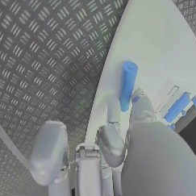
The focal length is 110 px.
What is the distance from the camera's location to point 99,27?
0.085 metres

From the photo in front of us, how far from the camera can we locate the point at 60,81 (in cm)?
10.3

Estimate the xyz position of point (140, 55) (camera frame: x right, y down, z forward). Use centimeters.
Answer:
(4.1, -3.7, 10.7)

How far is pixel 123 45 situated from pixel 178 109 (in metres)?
0.156

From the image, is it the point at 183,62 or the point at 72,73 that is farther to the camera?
the point at 183,62

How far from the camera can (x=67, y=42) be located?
0.277 feet

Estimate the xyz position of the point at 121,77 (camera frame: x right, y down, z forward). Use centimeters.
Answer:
(2.5, -1.8, 11.9)

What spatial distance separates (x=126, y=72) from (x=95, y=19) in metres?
0.048

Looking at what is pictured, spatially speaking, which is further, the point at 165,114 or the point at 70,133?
the point at 165,114

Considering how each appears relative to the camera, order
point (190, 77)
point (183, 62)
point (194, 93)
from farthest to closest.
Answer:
point (194, 93), point (190, 77), point (183, 62)

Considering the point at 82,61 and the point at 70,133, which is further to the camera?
the point at 70,133

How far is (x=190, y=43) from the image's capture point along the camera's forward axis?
11.0 cm

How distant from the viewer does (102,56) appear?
103 millimetres

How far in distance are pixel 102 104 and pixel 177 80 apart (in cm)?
13.2

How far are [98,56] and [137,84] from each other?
60 millimetres

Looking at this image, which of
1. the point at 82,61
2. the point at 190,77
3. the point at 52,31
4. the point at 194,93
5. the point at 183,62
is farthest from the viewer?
the point at 194,93

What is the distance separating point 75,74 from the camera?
10.5 cm

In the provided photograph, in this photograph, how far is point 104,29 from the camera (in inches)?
3.45

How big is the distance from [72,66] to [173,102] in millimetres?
176

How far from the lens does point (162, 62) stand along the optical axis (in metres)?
0.120

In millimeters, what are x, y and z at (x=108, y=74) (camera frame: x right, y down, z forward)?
(10, -19, 113)

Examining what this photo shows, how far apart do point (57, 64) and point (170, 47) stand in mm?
119

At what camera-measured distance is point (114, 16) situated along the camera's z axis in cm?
8.3
